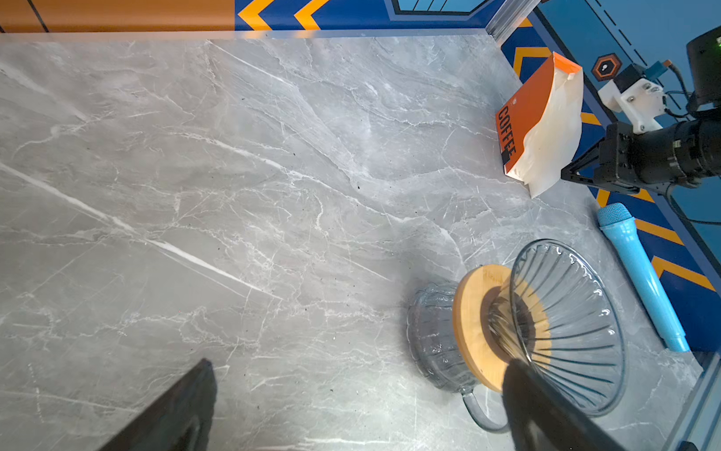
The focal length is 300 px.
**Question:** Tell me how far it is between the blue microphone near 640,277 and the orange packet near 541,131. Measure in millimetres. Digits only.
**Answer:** 296

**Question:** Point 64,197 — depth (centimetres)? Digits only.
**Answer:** 26.6

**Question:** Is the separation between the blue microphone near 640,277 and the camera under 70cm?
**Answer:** yes

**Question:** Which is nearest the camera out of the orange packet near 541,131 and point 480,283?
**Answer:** point 480,283

